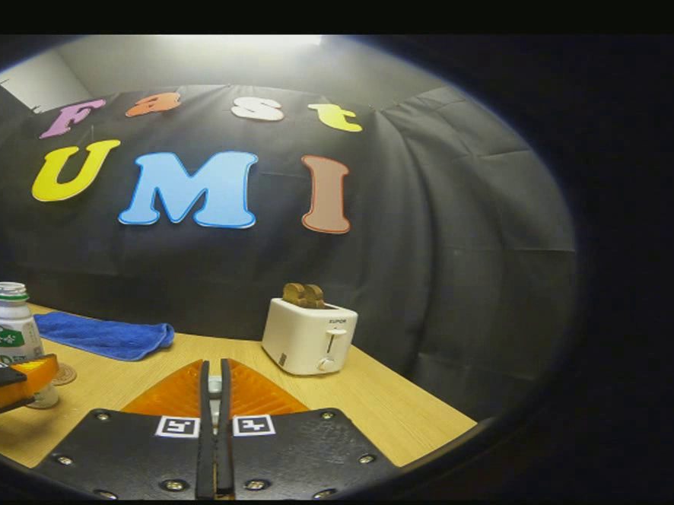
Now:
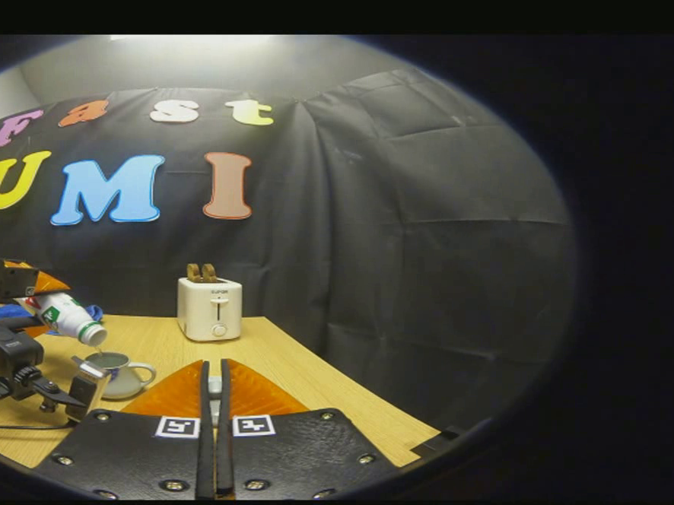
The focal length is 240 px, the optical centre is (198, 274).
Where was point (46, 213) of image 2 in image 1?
[114, 209]
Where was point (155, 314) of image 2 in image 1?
[235, 336]
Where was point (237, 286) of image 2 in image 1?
[353, 314]
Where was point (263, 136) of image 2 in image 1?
[355, 143]
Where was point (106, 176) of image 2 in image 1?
[189, 172]
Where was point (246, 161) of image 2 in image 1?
[344, 169]
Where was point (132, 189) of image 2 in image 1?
[222, 189]
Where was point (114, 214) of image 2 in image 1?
[199, 217]
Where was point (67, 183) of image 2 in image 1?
[140, 177]
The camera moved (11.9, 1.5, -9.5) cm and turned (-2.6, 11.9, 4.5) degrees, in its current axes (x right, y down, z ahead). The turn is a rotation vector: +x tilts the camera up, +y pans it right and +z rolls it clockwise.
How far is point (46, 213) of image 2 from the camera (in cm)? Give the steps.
Match in image 1: (114, 209)
Lens distortion: too large to triangulate
Depth by eye ≈ 65.7 cm
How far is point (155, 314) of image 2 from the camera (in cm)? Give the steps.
Match in image 1: (235, 336)
Lens distortion: too large to triangulate
Depth by eye ≈ 73.2 cm
